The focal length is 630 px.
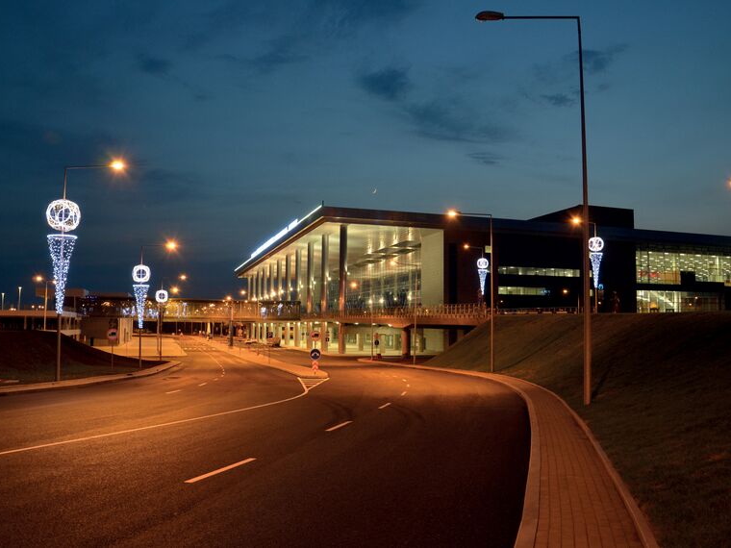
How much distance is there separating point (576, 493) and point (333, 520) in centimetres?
363

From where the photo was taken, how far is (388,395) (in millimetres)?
26876

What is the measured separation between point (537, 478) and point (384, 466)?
9.31ft

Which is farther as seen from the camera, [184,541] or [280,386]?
[280,386]

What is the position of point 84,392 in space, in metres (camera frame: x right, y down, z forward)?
(-11.79, 4.99, 26.64)

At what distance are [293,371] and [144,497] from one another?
1362 inches

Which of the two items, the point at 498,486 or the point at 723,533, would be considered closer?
the point at 723,533

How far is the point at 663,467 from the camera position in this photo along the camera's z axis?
9.88 m

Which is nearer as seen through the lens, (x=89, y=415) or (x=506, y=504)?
(x=506, y=504)

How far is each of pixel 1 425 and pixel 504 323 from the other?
146 feet

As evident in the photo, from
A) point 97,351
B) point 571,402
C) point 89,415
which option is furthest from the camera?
point 97,351

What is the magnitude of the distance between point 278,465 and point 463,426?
7.18 metres

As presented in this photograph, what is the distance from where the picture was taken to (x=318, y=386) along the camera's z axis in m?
31.5

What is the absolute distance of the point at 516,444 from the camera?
46.5 feet

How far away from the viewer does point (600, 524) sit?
7.53 m

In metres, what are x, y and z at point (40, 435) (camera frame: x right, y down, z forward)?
(-7.44, 3.70, 14.59)

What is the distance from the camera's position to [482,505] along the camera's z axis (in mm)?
8863

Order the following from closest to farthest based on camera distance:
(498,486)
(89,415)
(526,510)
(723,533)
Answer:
1. (723,533)
2. (526,510)
3. (498,486)
4. (89,415)

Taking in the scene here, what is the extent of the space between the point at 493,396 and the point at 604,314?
16371mm

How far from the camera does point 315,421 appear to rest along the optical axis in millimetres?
17791

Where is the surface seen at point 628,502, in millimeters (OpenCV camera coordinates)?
(3463, 3009, 8238)

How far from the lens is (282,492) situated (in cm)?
936

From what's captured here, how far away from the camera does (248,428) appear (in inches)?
636
